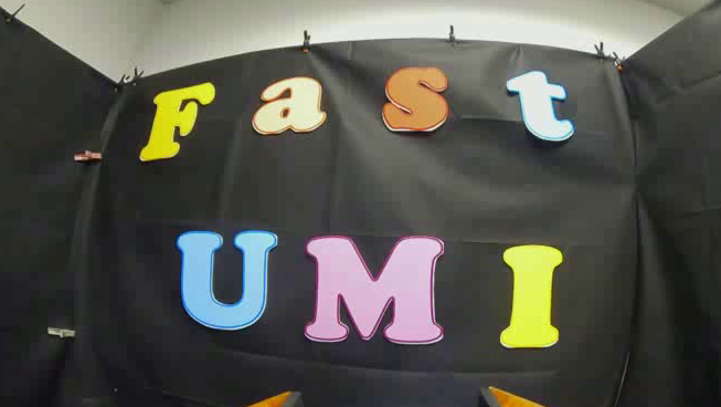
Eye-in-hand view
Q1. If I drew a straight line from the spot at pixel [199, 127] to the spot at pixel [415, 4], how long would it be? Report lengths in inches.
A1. 41.1 inches

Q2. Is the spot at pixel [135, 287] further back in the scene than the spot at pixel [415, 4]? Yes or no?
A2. no

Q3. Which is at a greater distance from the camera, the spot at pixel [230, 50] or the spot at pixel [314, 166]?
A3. the spot at pixel [230, 50]

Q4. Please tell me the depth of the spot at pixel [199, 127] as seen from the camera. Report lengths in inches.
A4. 44.5 inches

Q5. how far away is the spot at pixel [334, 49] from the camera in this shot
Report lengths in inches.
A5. 45.7 inches

